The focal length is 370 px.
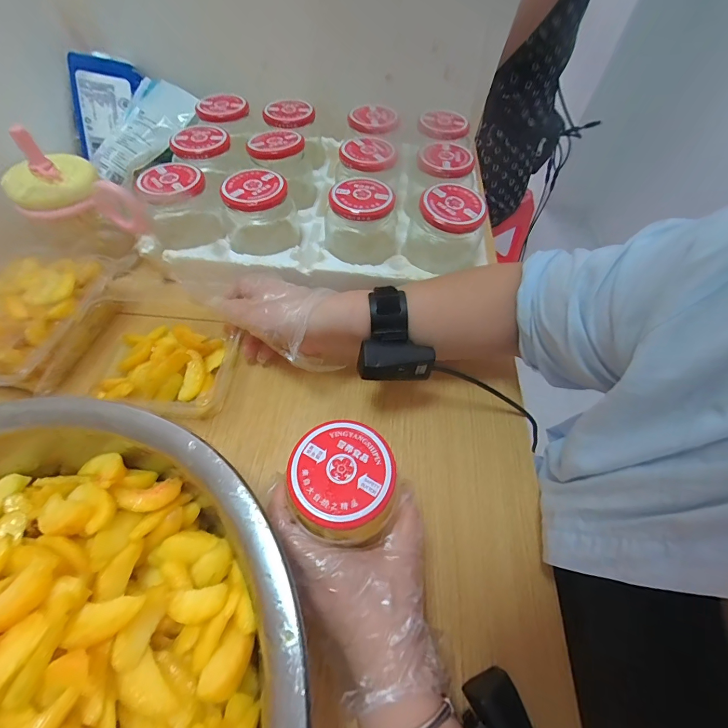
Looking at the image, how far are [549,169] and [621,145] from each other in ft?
0.641

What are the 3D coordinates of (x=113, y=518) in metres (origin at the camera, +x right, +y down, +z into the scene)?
(-0.169, 0.104, 0.249)

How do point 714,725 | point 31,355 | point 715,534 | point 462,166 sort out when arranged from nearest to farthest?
1. point 715,534
2. point 714,725
3. point 31,355
4. point 462,166

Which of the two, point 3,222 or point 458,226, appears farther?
point 3,222

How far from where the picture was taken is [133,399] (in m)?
0.370

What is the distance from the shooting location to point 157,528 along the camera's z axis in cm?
25.9

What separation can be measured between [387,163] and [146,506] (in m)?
0.431

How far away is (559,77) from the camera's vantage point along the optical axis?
2.636 ft

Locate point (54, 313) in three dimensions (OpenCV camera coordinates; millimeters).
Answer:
(-318, -52, 379)

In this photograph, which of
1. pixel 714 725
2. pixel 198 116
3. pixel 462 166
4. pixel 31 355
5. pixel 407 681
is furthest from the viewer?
pixel 198 116

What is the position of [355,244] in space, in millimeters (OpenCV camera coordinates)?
(-10, -139, 430)

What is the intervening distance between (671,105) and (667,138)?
0.428 feet

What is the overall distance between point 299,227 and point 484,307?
26.2cm

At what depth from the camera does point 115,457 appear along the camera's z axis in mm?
273

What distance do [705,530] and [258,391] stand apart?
0.367m

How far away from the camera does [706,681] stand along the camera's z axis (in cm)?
29.3

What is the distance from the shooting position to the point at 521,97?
0.789m

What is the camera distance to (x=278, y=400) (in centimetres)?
39.9

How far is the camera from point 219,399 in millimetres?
400

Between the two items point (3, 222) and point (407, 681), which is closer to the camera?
point (407, 681)

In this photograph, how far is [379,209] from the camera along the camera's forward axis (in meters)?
0.386

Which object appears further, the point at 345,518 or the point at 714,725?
the point at 714,725

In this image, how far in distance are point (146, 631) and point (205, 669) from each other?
0.042 m
